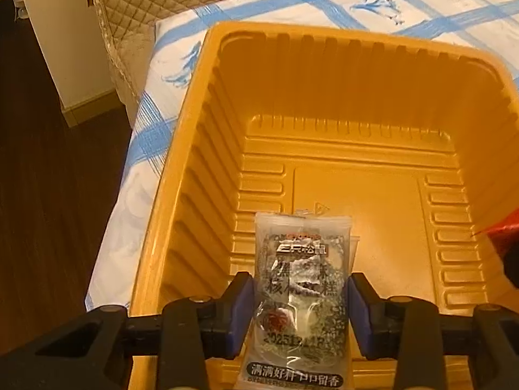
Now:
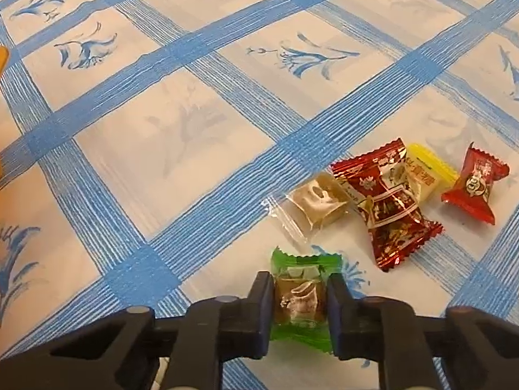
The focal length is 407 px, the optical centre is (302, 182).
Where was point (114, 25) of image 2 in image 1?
hidden
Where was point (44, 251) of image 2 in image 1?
hidden
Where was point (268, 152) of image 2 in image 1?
out of view
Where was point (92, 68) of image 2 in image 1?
hidden
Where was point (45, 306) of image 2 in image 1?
out of view
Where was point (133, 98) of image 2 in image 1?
hidden
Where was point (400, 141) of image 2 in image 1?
out of view
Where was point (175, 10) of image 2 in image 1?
[501, 51]
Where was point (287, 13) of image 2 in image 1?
out of view
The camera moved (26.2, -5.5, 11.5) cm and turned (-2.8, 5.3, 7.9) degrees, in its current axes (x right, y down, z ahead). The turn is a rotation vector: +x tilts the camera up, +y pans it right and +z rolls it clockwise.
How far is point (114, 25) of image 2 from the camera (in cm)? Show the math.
In image 1: hidden, so can't triangulate
Depth: about 27.7 cm
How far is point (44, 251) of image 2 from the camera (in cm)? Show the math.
In image 1: hidden, so can't triangulate
Depth: about 17.2 cm
